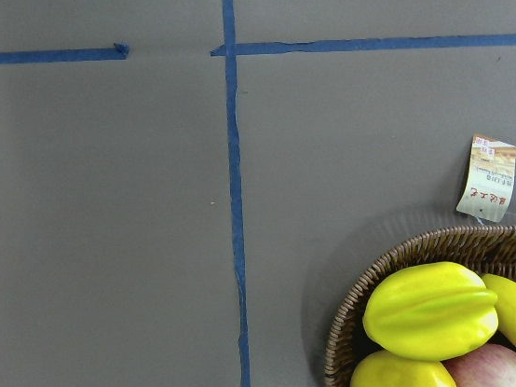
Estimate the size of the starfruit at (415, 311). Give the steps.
Actual span: about 9.7 cm
Opposite edges: (365, 311), (495, 311)
Span in the image = 495 - 365 = 130 px
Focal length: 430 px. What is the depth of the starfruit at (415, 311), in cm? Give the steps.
Depth = focal length * actual span / span in the image = 430 * 9.7 / 130 = 32.1 cm
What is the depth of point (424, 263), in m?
0.369
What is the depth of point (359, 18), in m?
0.381
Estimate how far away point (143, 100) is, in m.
0.374
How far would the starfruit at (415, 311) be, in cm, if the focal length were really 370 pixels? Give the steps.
Depth = focal length * actual span / span in the image = 370 * 9.7 / 130 = 27.6 cm
